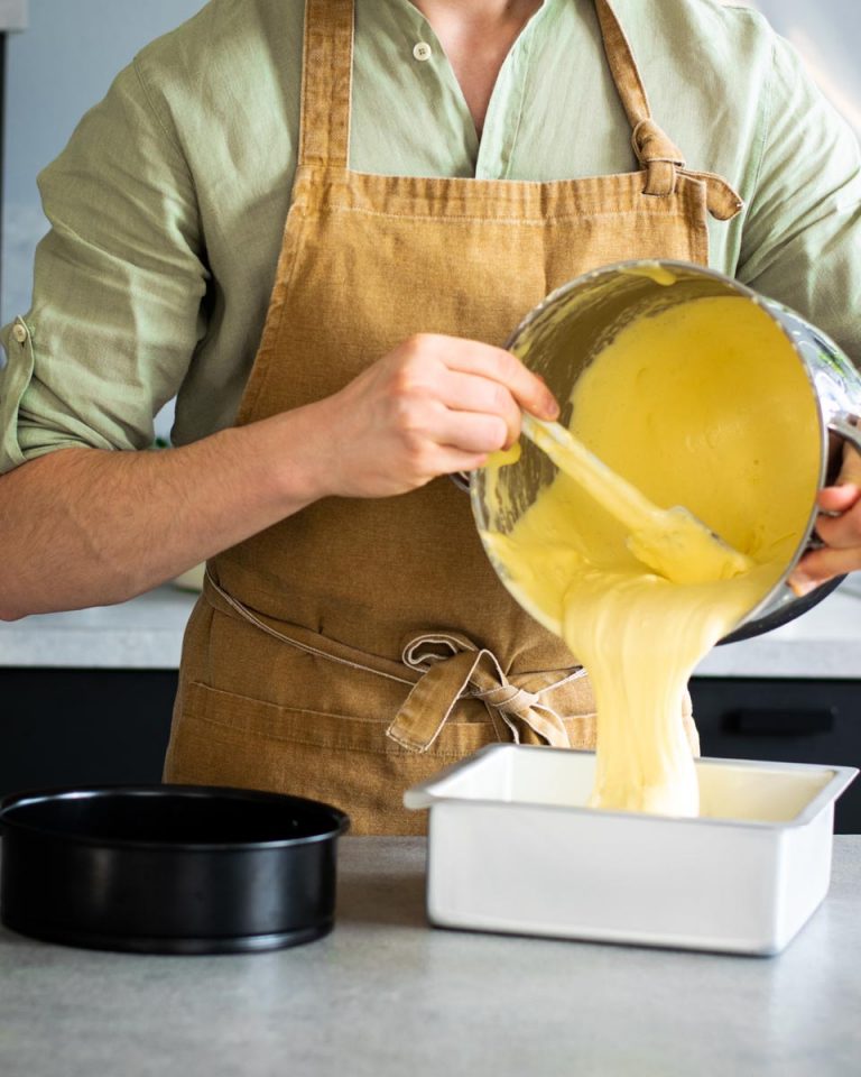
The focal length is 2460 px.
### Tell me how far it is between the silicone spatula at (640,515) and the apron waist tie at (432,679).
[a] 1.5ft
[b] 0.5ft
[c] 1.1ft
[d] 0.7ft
d

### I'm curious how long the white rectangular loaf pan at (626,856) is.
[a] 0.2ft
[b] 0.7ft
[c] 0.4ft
b

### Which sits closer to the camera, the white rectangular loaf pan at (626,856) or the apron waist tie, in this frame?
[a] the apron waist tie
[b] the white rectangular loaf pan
b

